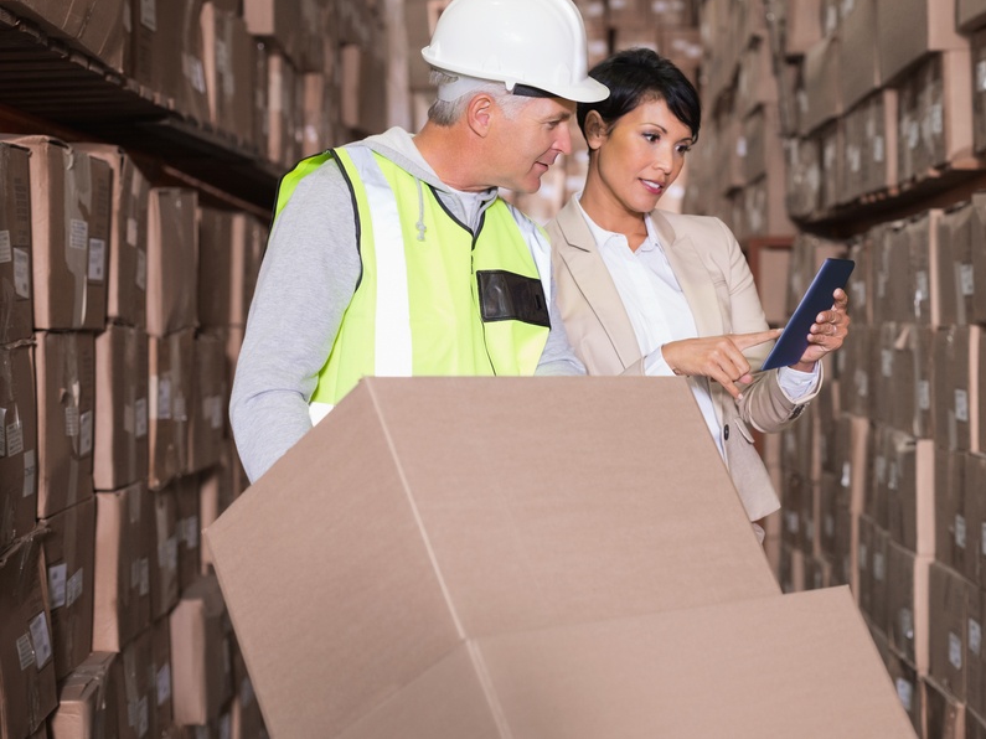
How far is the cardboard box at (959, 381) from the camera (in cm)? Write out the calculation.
Edges: (956, 325), (954, 450)
Actual size ≈ 32.9 cm
Apparent size = sqrt((956 - 954)^2 + (450 - 325)^2) = 125 px
Focal length ≈ 1280 px
Depth = focal length * actual size / apparent size = 1280 * 32.9 / 125 = 336.9 cm
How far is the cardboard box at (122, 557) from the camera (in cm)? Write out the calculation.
Edges: (124, 487), (121, 649)
Actual size ≈ 35.8 cm
Apparent size = sqrt((124 - 121)^2 + (649 - 487)^2) = 162 px
Depth = focal length * actual size / apparent size = 1280 * 35.8 / 162 = 282.9 cm
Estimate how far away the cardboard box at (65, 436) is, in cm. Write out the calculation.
Edges: (64, 332), (64, 509)
Actual size ≈ 35.5 cm
Apparent size = 509 - 332 = 177 px
Depth = focal length * actual size / apparent size = 1280 * 35.5 / 177 = 256.7 cm
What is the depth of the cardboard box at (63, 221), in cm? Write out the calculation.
Edges: (52, 138), (87, 330)
Actual size ≈ 39.0 cm
Apparent size = sqrt((87 - 52)^2 + (330 - 138)^2) = 195 px
Depth = focal length * actual size / apparent size = 1280 * 39.0 / 195 = 256.0 cm
